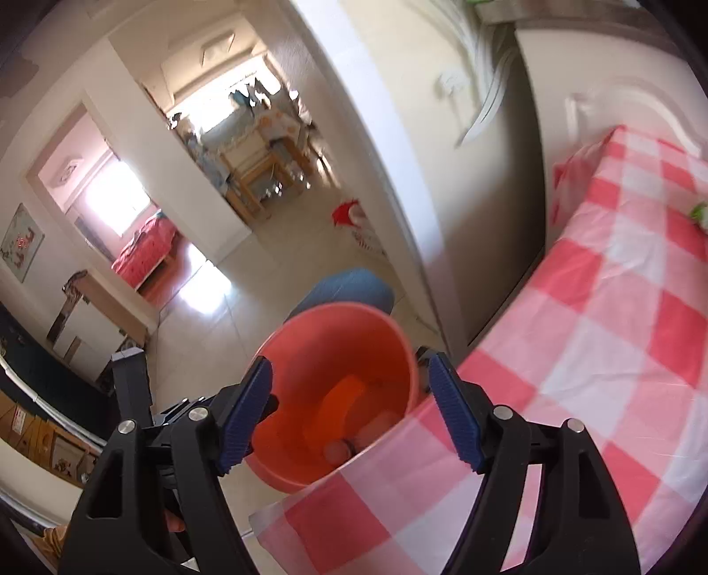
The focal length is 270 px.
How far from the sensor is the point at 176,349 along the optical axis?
1.544m

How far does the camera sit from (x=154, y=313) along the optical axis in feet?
6.614

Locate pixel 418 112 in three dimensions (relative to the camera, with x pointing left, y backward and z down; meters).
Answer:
(-0.098, -0.320, -0.251)

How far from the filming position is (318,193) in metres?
2.002

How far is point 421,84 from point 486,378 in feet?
1.259

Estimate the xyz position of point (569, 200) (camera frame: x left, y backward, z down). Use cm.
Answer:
(-38.5, -34.2, -15.4)

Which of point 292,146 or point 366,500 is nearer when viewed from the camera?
point 366,500

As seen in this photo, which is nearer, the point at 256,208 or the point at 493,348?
the point at 493,348

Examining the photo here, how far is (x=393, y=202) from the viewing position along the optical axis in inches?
13.20

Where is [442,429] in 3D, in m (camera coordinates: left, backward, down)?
(-0.052, -0.132, 0.080)

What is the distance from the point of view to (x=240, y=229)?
2.102 m

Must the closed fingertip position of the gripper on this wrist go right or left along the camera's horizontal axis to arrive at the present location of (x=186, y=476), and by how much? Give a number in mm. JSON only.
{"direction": "left", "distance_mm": 40}

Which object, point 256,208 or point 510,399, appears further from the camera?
point 256,208

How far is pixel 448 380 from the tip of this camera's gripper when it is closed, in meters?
0.052

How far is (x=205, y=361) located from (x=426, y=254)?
1370mm

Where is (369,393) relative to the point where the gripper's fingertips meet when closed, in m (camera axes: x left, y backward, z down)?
(-0.031, -0.310, 0.145)

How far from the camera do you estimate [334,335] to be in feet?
1.198

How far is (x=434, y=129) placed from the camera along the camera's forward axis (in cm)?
34.6

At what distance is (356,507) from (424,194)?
348mm

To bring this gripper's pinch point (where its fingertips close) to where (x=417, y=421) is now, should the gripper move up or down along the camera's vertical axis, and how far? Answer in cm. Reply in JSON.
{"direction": "down", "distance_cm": 4.2}

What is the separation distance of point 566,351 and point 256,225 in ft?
7.727

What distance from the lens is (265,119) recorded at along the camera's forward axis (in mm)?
1927

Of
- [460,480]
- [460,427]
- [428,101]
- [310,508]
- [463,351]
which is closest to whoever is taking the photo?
[460,427]

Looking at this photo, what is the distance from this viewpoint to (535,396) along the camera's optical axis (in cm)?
11.5

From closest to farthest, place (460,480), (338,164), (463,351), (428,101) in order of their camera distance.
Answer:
1. (460,480)
2. (428,101)
3. (338,164)
4. (463,351)

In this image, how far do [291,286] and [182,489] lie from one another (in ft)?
4.448

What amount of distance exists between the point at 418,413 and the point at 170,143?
7.297ft
